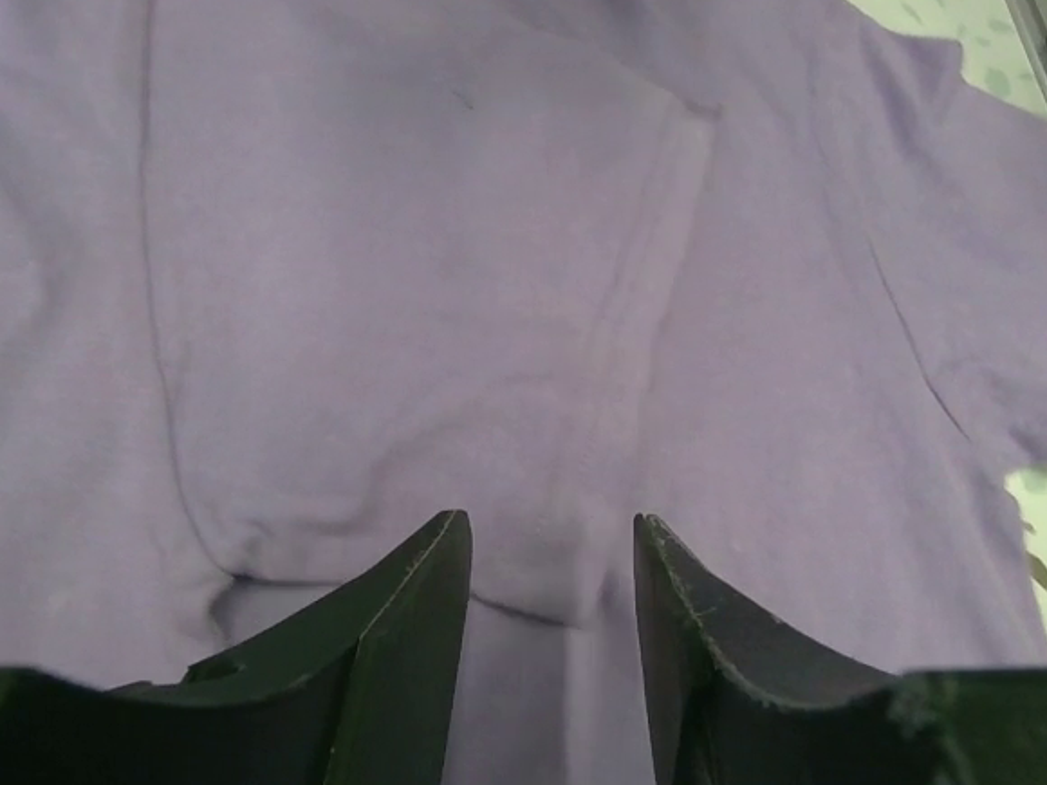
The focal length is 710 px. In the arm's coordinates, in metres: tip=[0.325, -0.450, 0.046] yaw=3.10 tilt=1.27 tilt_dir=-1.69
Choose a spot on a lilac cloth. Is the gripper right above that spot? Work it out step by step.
Lilac cloth: at (551, 253)
Spot straight below the gripper: (520, 562)
Offset right in the picture ≈ 0.006 m
Offset up in the picture ≈ 0.095 m
Picture right, in the arm's axes = (cos(yaw), sin(yaw)) = (cos(3.10), sin(3.10)) = (-0.999, 0.042)
Picture up, in the arm's axes = (-sin(yaw), cos(yaw)) = (-0.042, -0.999)
Move = offset right * picture right + offset up * picture up = 0.006 * (-0.999, 0.042) + 0.095 * (-0.042, -0.999) = (-0.010, -0.095) m
Target = tip + move = (0.325, -0.450) + (-0.010, -0.095) = (0.315, -0.545) m
Length of the move = sqrt((-0.010)^2 + (-0.095)^2) = 0.096 m
Lined up (within 0.02 m)? 0.096 >= 0.02, so no
